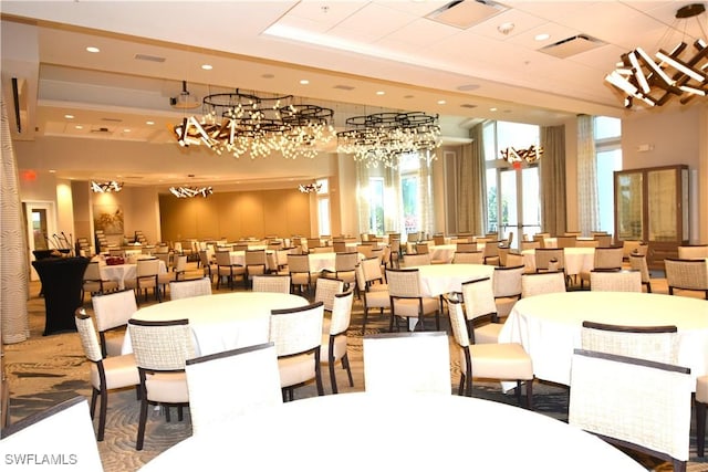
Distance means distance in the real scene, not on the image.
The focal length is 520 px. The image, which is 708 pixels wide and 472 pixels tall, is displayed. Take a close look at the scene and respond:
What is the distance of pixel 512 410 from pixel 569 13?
5.24 metres

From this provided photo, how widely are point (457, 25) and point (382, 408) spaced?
5.22 meters

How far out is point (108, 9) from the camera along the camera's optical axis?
4.94m

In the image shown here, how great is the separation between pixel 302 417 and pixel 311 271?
25.4ft

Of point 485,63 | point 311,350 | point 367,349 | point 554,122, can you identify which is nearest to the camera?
point 367,349

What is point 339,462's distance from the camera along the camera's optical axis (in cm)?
171

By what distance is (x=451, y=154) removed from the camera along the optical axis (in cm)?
1952

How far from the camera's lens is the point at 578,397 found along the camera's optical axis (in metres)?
2.32

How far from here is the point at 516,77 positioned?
8.64 metres

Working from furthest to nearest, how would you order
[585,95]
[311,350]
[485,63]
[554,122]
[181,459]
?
[554,122], [585,95], [485,63], [311,350], [181,459]

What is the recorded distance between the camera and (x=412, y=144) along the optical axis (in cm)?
1329

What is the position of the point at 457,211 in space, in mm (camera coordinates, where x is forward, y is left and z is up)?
(19453, -3890, 915)

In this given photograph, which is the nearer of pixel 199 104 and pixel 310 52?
pixel 310 52

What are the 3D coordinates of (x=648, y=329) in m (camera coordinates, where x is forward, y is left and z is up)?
(2.89, -1.65, -0.53)

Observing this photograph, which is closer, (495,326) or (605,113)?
(495,326)

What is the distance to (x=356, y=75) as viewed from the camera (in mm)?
8367

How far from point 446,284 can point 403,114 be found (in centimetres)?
717

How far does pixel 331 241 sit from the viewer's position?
16.8 meters

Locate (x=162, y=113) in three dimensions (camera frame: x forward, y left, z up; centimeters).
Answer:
(1107, 411, 263)

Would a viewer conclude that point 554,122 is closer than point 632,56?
No

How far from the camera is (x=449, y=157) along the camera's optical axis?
19.5m

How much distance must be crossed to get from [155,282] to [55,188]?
9.19 meters

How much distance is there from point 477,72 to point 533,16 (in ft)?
7.37
